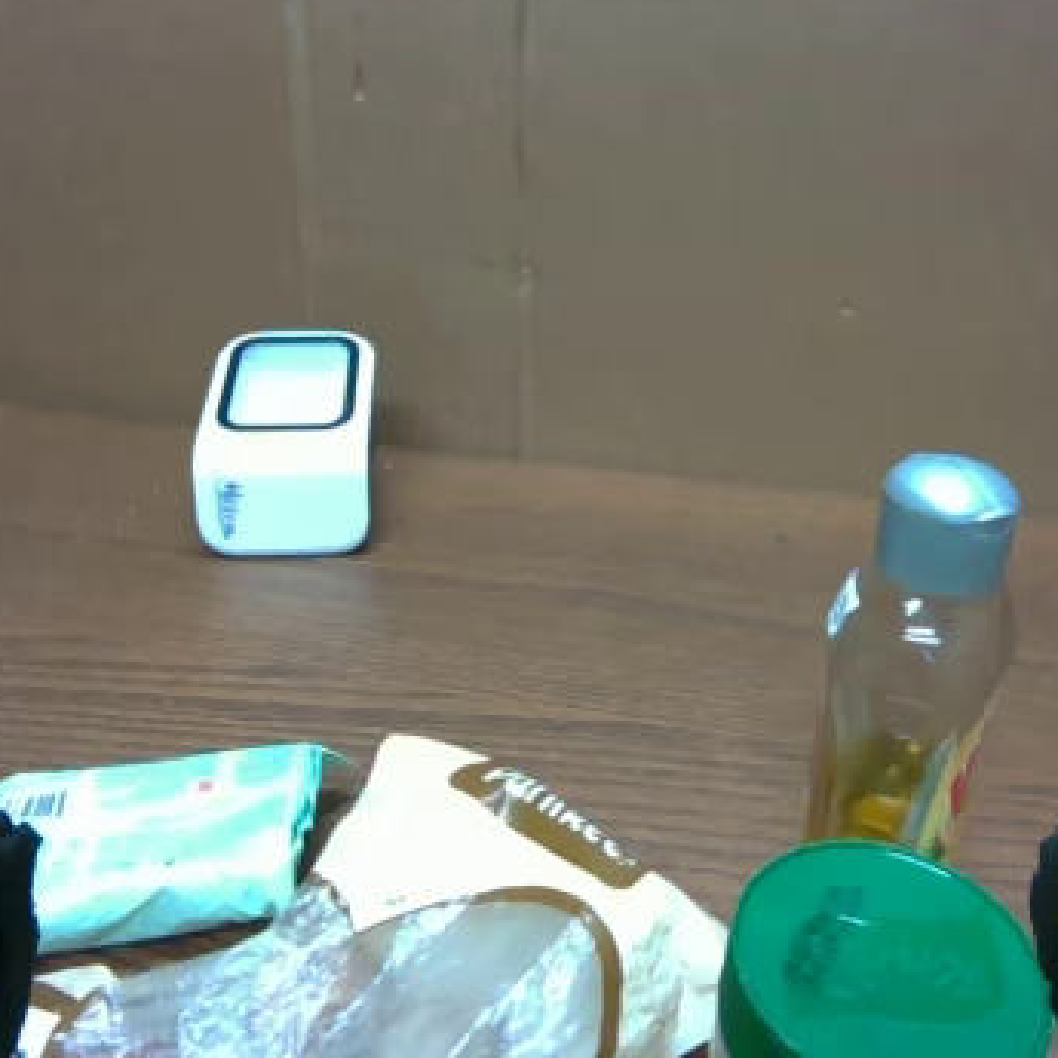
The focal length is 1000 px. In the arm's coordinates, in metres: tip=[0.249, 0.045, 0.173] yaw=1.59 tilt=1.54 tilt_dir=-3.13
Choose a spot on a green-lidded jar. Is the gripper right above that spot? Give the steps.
Green-lidded jar: pixel (878, 961)
Spot straight below the gripper: below the picture
Offset right in the picture ≈ 0.069 m
Offset up in the picture ≈ 0.074 m
Picture right, in the arm's axes = (cos(yaw), sin(yaw)) = (cos(1.59), sin(1.59)) = (-0.019, 1.000)
Picture up, in the arm's axes = (-sin(yaw), cos(yaw)) = (-1.000, -0.019)
Move = offset right × picture right + offset up × picture up = 0.069 × (-0.019, 1.000) + 0.074 × (-1.000, -0.019) = (-0.075, 0.068) m
New position = tip + move = (0.249, 0.045) + (-0.075, 0.068) = (0.174, 0.113) m
Distance to move = √((-0.075)² + 0.068²) = 0.101 m
Lined up (within 0.02 m)? 0.101 ≥ 0.02, so no
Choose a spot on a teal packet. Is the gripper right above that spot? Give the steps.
Teal packet: pixel (176, 832)
Spot straight below the gripper: below the picture
Offset right in the picture ≈ -0.117 m
Offset up in the picture ≈ 0.164 m
Picture right, in the arm's axes = (cos(yaw), sin(yaw)) = (cos(1.59), sin(1.59)) = (-0.019, 1.000)
Picture up, in the arm's axes = (-sin(yaw), cos(yaw)) = (-1.000, -0.019)
Move = offset right × picture right + offset up × picture up = -0.117 × (-0.019, 1.000) + 0.164 × (-1.000, -0.019) = (-0.162, -0.120) m
New position = tip + move = (0.249, 0.045) + (-0.162, -0.120) = (0.087, -0.075) m
Distance to move = √((-0.162)² + (-0.120)²) = 0.202 m
Lined up (within 0.02 m)? 0.202 ≥ 0.02, so no
